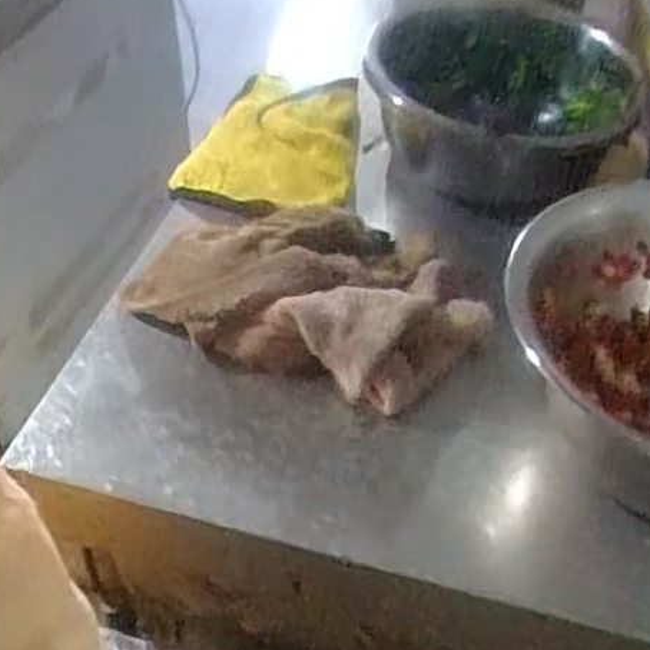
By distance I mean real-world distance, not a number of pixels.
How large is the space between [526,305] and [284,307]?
14.3cm

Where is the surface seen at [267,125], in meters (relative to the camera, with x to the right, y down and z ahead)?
(-0.044, -0.152, 0.720)

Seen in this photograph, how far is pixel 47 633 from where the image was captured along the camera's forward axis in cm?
30.6

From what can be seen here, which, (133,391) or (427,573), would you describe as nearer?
(427,573)

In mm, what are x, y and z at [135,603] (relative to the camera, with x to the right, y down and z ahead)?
(-117, 171, 567)

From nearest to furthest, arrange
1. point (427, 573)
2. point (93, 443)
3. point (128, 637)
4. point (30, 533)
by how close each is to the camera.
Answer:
point (30, 533)
point (427, 573)
point (93, 443)
point (128, 637)

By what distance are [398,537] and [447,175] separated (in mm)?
282

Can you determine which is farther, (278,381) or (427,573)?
(278,381)

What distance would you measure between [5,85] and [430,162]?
2.666 feet

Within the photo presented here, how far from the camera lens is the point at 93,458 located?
1.652ft

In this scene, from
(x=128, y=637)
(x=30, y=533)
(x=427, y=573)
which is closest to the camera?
(x=30, y=533)

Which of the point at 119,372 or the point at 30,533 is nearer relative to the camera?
the point at 30,533

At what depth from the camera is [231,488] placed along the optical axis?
487mm

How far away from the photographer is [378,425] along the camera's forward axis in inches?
20.76

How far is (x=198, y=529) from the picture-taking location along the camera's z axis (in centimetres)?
49.3

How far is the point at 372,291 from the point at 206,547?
17.6cm

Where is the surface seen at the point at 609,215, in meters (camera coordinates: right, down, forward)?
(0.167, -0.064, 0.546)

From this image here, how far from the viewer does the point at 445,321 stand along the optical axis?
1.804 ft

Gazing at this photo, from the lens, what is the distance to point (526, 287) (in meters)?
0.54

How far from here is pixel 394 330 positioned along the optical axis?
0.54 meters

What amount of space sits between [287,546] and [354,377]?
107mm

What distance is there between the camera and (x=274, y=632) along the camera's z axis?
542mm

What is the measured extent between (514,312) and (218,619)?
0.839 feet
